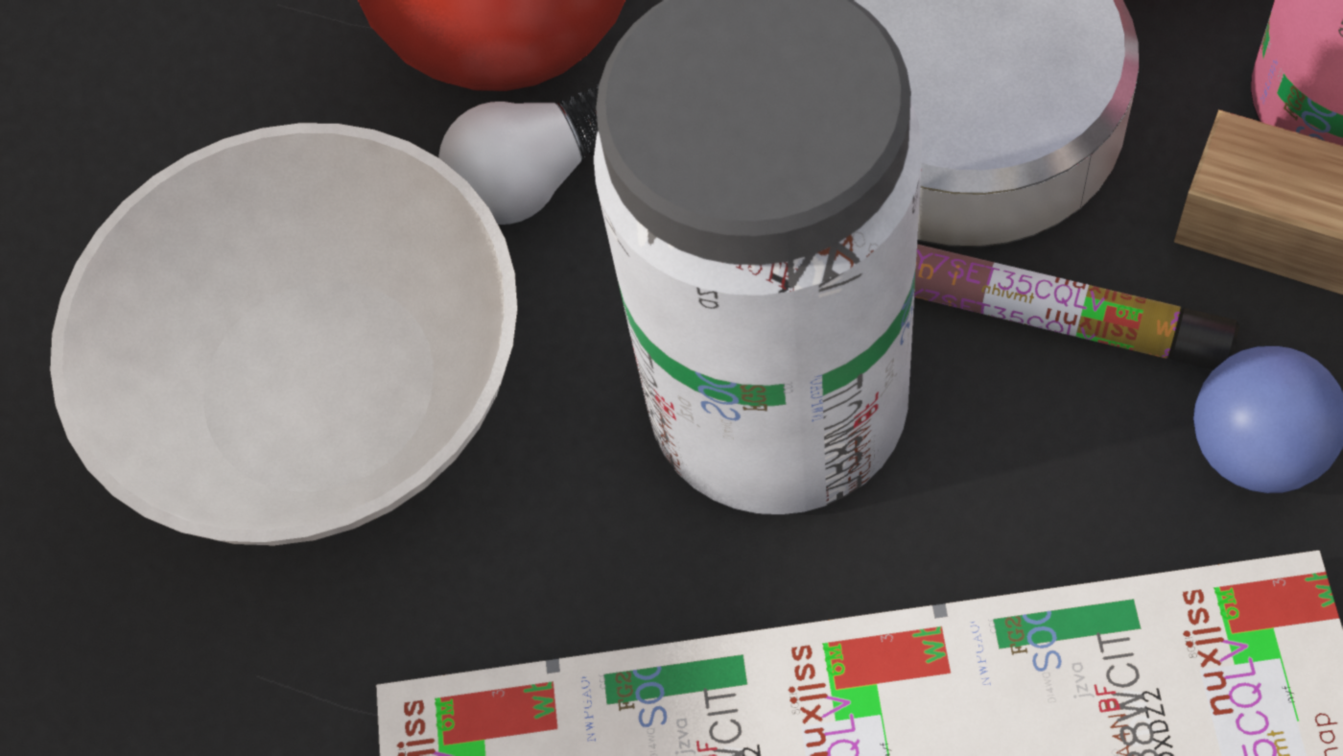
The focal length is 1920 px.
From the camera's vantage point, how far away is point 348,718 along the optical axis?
462 millimetres

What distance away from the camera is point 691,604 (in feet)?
1.531

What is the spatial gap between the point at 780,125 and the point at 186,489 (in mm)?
195

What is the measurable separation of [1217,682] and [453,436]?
0.189 m

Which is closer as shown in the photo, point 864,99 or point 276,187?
point 864,99

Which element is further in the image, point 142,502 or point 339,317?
point 339,317

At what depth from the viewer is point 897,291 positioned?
0.399 m

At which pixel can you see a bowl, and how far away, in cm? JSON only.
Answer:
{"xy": [284, 334], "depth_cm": 50.6}

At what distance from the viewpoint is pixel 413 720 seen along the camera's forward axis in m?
0.448

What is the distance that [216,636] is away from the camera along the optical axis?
0.474 metres

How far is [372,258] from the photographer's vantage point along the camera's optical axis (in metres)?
0.508

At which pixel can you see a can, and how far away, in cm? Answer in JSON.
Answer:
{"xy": [1012, 108], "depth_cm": 48.1}

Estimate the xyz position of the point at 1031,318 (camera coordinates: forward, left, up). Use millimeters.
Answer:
(484, -91, 15)

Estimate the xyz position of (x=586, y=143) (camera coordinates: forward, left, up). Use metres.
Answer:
(0.508, 0.022, 0.062)

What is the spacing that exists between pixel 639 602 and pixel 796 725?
0.053m

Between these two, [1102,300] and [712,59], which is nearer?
[712,59]

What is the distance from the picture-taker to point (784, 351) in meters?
0.391

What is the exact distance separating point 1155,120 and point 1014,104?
0.057 m

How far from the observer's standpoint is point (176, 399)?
1.622 ft
